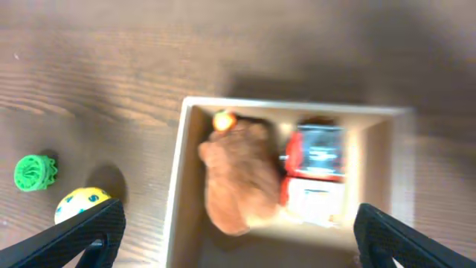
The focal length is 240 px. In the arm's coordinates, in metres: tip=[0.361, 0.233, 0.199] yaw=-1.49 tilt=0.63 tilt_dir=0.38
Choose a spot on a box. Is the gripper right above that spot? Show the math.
Box: at (285, 245)
Spot straight below the gripper: (267, 194)
Error right in the image: about 0.013 m
Error up in the image: about -0.065 m
Image right, in the arm's axes = (cos(yaw), sin(yaw)) = (cos(-1.49), sin(-1.49)) = (0.081, -0.997)
Image up, in the arm's axes = (-sin(yaw), cos(yaw)) = (0.997, 0.081)
Move = error right * image right + error up * image up = 0.013 * (0.081, -0.997) + (-0.065) * (0.997, 0.081) = (-0.064, -0.018) m
Target = tip + move = (0.361, 0.233) + (-0.064, -0.018) = (0.297, 0.215) m
Length of the move = sqrt((-0.064)^2 + (-0.018)^2) = 0.066 m
Lined up (within 0.02 m)? 0.066 >= 0.02, so no
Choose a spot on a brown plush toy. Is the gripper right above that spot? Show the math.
Brown plush toy: at (242, 190)
Spot straight below the gripper: (267, 194)
Error right in the image: about -0.023 m
Error up in the image: about 0.004 m
Image right, in the arm's axes = (cos(yaw), sin(yaw)) = (cos(-1.49), sin(-1.49)) = (0.081, -0.997)
Image up, in the arm's axes = (-sin(yaw), cos(yaw)) = (0.997, 0.081)
Move = error right * image right + error up * image up = -0.023 * (0.081, -0.997) + 0.004 * (0.997, 0.081) = (0.002, 0.023) m
Target = tip + move = (0.361, 0.233) + (0.002, 0.023) = (0.363, 0.256) m
Length of the move = sqrt(0.002^2 + 0.023^2) = 0.023 m
Lined up (within 0.02 m)? 0.023 >= 0.02, so no
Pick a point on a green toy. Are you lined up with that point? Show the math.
Green toy: at (35, 168)
Spot straight below the gripper: (267, 194)
Error right in the image: about -0.336 m
Error up in the image: about 0.024 m
Image right, in the arm's axes = (cos(yaw), sin(yaw)) = (cos(-1.49), sin(-1.49)) = (0.081, -0.997)
Image up, in the arm's axes = (-sin(yaw), cos(yaw)) = (0.997, 0.081)
Move = error right * image right + error up * image up = -0.336 * (0.081, -0.997) + 0.024 * (0.997, 0.081) = (-0.003, 0.337) m
Target = tip + move = (0.361, 0.233) + (-0.003, 0.337) = (0.358, 0.570) m
Length of the move = sqrt((-0.003)^2 + 0.337^2) = 0.337 m
Lined up (within 0.02 m)? 0.337 >= 0.02, so no
